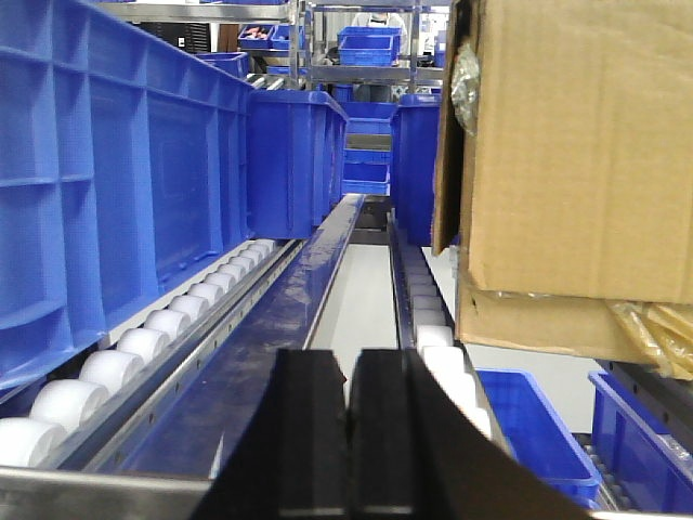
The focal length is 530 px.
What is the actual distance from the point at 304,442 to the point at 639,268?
10.13 inches

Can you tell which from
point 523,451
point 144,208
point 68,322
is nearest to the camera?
point 68,322

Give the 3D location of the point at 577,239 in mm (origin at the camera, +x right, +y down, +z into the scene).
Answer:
(122, -2, 284)

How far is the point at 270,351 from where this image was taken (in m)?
0.284

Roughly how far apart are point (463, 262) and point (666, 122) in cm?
12.3

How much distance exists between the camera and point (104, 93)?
0.284 meters

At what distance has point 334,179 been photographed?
2.598 feet

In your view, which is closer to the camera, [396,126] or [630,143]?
[630,143]

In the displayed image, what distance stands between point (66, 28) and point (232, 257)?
11.66 inches

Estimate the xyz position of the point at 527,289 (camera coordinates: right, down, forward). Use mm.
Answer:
(100, 25, 295)

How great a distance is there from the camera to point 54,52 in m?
0.240

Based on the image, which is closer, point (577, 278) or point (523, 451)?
point (577, 278)

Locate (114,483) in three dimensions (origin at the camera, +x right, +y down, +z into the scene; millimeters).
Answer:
(-69, 72, 163)

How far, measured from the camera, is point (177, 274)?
0.402m

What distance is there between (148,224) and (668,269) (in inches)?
11.47

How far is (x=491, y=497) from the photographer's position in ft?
0.208

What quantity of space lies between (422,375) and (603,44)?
0.231 metres

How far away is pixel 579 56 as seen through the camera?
0.264 meters

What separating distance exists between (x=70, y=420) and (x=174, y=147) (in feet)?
0.677

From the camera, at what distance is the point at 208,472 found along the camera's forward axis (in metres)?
0.221

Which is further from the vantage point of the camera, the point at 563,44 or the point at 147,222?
the point at 147,222

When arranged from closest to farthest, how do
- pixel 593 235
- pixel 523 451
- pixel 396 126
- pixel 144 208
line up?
pixel 593 235 → pixel 144 208 → pixel 396 126 → pixel 523 451

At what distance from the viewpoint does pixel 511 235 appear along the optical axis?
0.290 m
